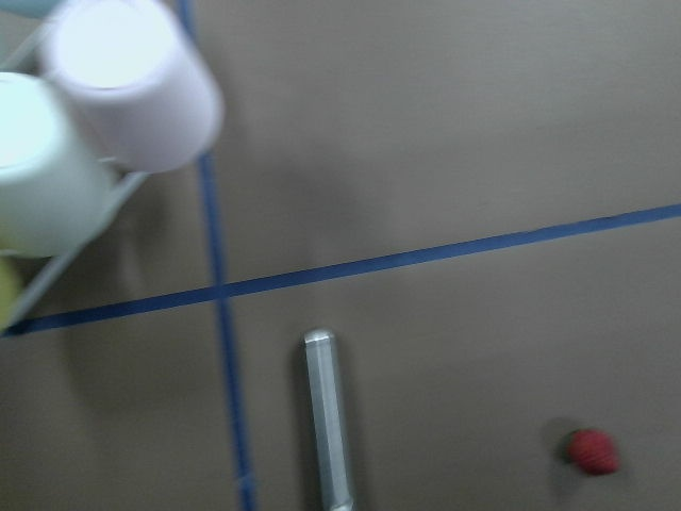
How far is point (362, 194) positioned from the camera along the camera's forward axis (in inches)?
14.72

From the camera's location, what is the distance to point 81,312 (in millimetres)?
360

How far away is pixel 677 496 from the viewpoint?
36.2 cm

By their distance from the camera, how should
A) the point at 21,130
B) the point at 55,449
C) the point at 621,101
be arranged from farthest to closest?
the point at 621,101, the point at 55,449, the point at 21,130

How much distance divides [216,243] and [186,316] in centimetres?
5.8

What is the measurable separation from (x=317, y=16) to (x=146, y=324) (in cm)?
26.7

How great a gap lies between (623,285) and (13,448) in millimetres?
461

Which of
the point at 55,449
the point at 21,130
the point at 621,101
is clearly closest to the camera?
the point at 21,130

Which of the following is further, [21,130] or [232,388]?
[232,388]

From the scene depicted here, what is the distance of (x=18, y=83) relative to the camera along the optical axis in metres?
0.22

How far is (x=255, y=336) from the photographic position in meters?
0.36

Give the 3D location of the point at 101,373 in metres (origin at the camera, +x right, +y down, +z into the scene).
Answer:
(-0.172, 0.083, 0.356)

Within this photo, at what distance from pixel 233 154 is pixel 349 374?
7.28 inches

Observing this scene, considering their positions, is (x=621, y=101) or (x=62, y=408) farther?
(x=621, y=101)

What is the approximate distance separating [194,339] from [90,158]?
15.3cm

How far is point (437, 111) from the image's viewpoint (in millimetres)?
381

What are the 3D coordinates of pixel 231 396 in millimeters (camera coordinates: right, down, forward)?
(-79, 100, 357)

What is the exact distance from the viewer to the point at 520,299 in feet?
1.22

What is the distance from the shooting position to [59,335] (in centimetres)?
35.8

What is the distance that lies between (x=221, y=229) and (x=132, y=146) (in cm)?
11.6

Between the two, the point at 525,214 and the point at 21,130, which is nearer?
the point at 21,130

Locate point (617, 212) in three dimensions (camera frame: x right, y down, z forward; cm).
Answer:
(21.2, -3.5, 37.9)

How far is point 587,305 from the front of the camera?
1.221 feet
